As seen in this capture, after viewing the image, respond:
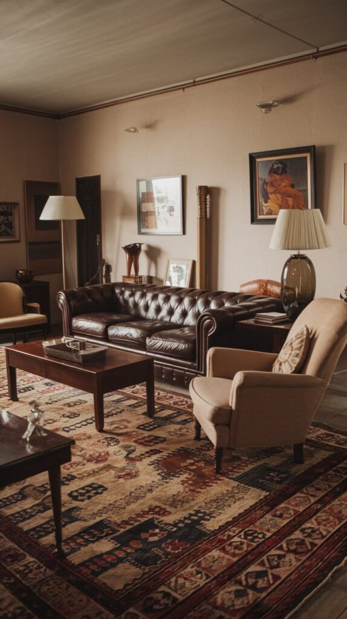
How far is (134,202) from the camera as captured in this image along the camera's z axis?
7.60 metres

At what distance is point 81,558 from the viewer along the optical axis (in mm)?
2451

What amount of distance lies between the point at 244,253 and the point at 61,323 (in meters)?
3.59

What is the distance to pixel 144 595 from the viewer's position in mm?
2211

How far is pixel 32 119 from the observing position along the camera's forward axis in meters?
8.15

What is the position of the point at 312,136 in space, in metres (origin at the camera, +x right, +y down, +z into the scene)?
(1.41, -1.76, 5.66)

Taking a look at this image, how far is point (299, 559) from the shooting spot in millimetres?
2445

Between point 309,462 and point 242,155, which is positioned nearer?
point 309,462

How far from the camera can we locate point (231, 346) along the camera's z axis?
4.79 meters

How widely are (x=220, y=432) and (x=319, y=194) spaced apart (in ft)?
10.8

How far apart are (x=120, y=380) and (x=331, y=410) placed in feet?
5.60

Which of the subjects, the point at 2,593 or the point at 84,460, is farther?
the point at 84,460

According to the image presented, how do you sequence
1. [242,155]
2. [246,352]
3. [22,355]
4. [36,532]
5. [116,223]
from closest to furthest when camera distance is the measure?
[36,532] < [246,352] < [22,355] < [242,155] < [116,223]

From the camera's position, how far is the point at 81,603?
7.08ft

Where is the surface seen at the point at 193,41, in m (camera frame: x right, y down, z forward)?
(0.19, -2.51, 5.19)

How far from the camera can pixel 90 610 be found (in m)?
2.12

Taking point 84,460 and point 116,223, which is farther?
point 116,223

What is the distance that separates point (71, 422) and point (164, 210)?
3.75m

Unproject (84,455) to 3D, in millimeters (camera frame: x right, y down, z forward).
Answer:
(-574, 940, 3574)

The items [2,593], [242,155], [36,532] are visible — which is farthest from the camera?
[242,155]

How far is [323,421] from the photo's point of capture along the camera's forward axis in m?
4.16

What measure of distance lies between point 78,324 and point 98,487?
10.5 ft

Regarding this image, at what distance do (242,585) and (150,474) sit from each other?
1.12 metres
